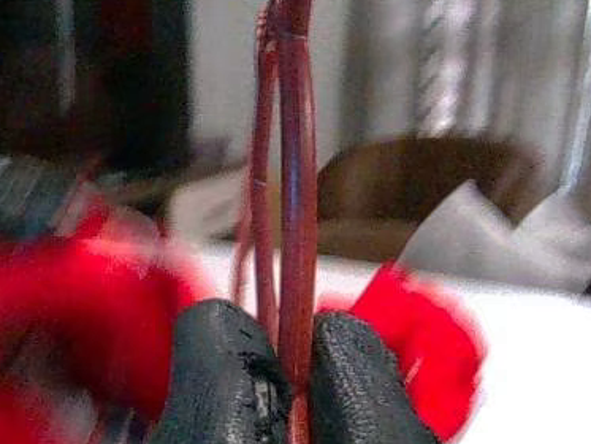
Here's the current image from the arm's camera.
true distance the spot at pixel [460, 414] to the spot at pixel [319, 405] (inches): 16.7
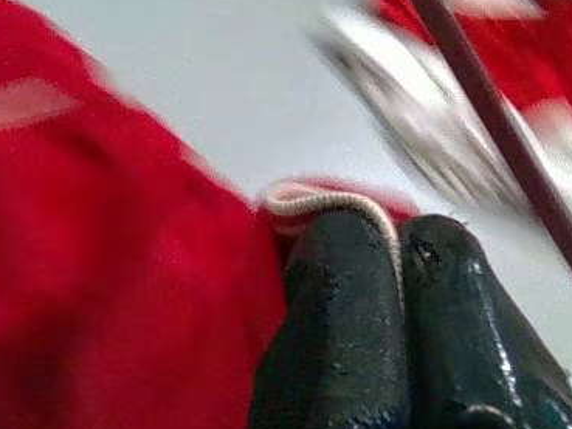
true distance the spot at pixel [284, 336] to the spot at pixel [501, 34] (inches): 31.0
